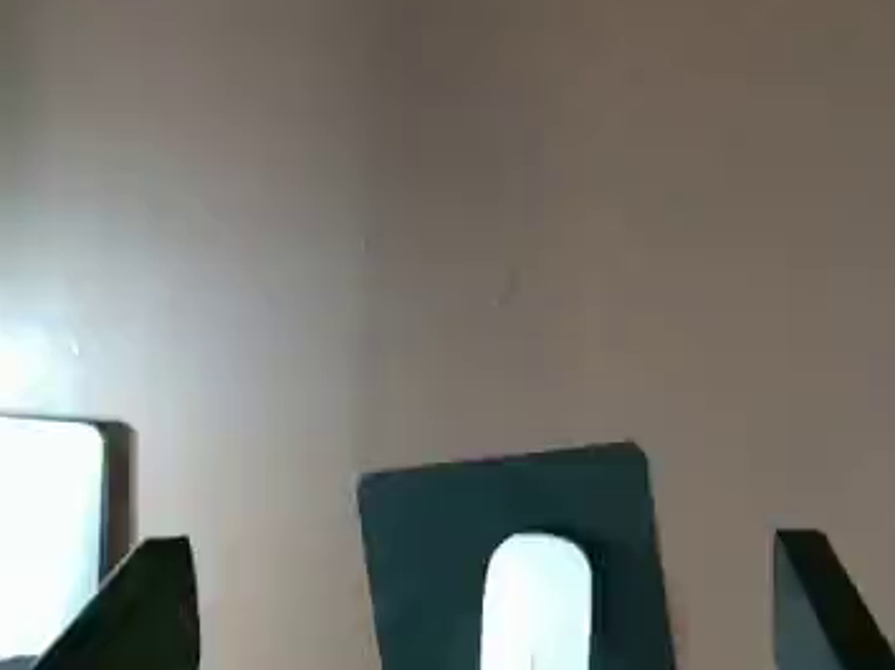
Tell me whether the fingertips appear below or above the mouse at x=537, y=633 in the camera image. above
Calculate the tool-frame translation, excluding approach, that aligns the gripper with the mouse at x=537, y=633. right 2 mm, then down 218 mm
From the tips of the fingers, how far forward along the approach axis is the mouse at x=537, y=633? approximately 338 mm
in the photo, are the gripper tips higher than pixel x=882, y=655 yes
